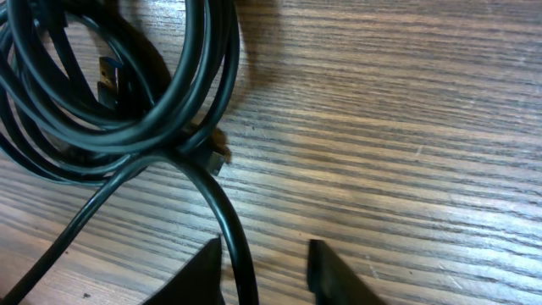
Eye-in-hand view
Tell me the distance from the camera to pixel (449, 287). Reply in plain English.
Along the camera's viewing axis, pixel (449, 287) is 4.7 inches out.

What distance is pixel (375, 120) from the camera at? Reply in plain English.
Pixel (375, 120) has a depth from the camera of 4.0 inches.

Judging from the image, how far is pixel (375, 120) from pixel (434, 248)? Reply in plain English.
A string stretched from pixel (375, 120) to pixel (434, 248) would measure 2.4 inches.

Can you tell how far pixel (509, 208) is from the camera? Reply in plain English.
The distance from the camera to pixel (509, 208) comes out to 3.9 inches.

What depth does the camera see pixel (439, 119) at? Reply in plain English.
The photo places pixel (439, 119) at a depth of 3.8 inches.

What's nearer the camera in this picture, pixel (470, 158) or pixel (289, 176)? Reply in plain English.
Comparing how far pixel (470, 158) and pixel (289, 176) are from the camera, the nearer is pixel (470, 158).

i need the depth for pixel (434, 248)
Reply in plain English.
Pixel (434, 248) has a depth from the camera of 4.5 inches.

